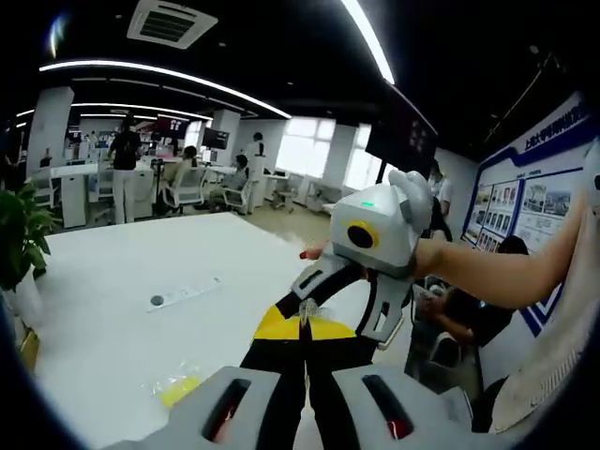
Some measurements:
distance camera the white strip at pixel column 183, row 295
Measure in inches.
About 17.6 in
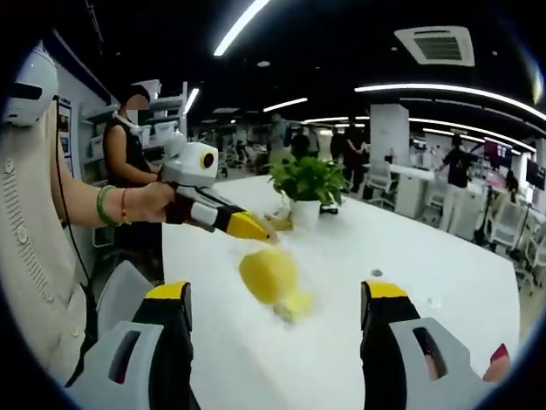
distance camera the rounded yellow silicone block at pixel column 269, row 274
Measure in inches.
About 8.3 in
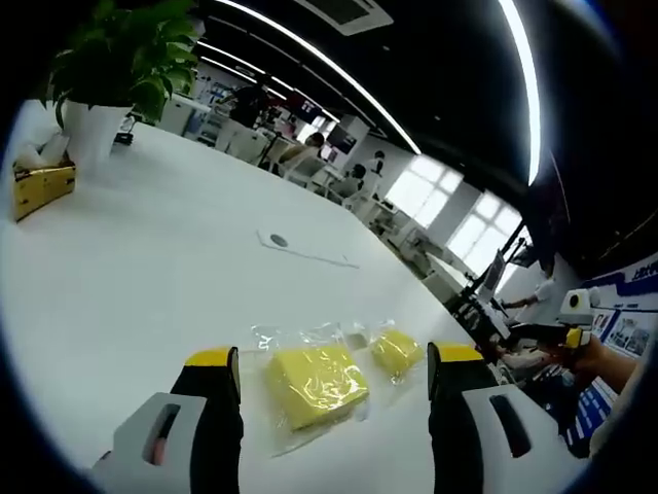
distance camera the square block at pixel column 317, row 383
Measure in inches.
About 6.4 in
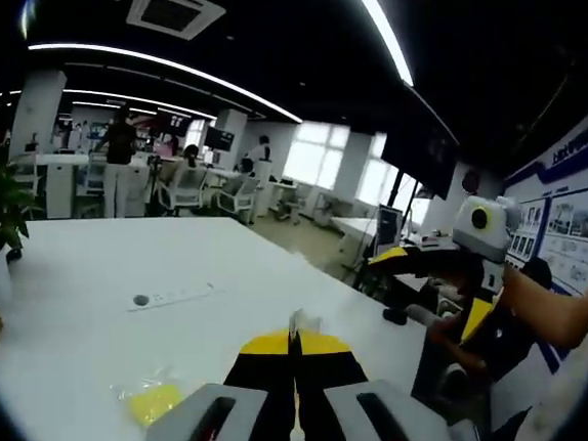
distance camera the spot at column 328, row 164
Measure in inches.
About 212.8 in
